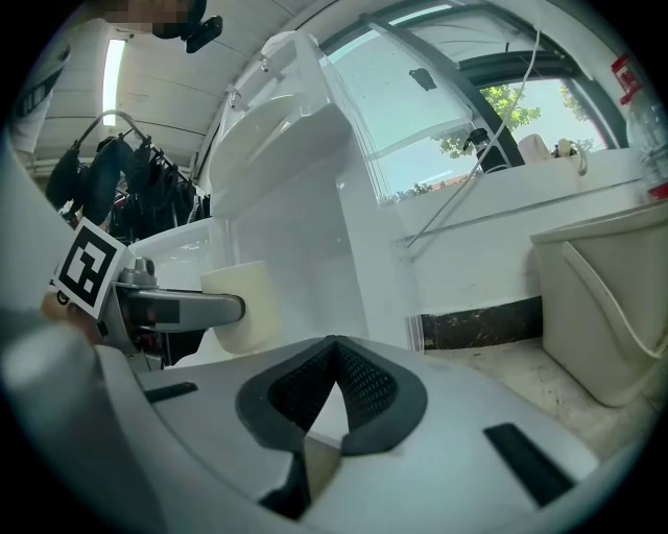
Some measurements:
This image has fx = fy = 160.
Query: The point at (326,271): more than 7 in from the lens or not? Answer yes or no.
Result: yes
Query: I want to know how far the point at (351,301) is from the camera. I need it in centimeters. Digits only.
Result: 36.9
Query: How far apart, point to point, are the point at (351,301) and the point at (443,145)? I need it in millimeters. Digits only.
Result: 803
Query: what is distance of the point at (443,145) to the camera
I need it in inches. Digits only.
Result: 21.3
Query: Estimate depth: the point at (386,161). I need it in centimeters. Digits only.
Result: 71.3
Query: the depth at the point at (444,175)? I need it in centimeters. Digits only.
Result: 56.8
